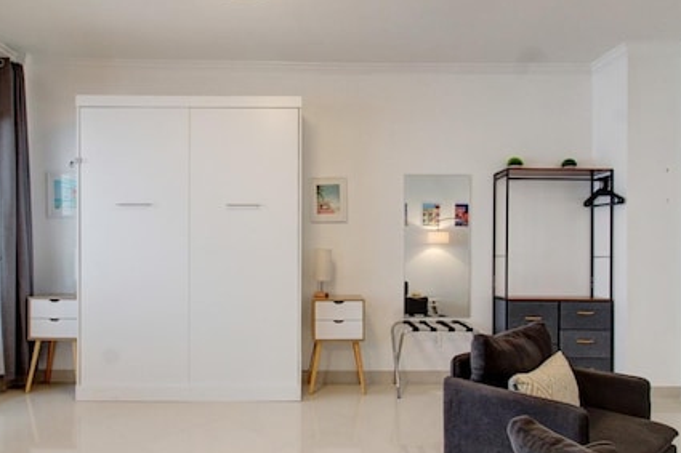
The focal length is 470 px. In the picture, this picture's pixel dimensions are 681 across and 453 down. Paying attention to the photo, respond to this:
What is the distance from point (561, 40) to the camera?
3855mm

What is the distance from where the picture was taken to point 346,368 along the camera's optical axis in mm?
4078

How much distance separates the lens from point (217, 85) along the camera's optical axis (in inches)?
162

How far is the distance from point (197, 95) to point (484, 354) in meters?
3.18

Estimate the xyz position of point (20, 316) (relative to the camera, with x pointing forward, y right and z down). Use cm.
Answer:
(356, -258, 72)

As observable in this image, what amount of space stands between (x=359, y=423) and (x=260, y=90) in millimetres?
2825

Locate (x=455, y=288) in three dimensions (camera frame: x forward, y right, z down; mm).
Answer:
(4192, 999, 560)

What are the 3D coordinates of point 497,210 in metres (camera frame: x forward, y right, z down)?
(4.27, 1.36, -0.13)

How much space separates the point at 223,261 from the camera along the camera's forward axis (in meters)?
3.58

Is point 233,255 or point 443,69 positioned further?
point 443,69

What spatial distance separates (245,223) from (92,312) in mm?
1365

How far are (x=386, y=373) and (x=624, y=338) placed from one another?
1.89 metres

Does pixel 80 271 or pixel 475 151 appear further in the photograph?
pixel 475 151

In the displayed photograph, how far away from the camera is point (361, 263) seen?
414 cm

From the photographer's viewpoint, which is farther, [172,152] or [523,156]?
[523,156]

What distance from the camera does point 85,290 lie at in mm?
3447

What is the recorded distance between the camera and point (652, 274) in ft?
12.7

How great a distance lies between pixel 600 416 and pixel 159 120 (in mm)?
3348

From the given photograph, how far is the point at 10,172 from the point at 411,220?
3.27 meters

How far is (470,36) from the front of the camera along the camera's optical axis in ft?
12.2

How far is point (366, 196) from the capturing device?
13.7 ft
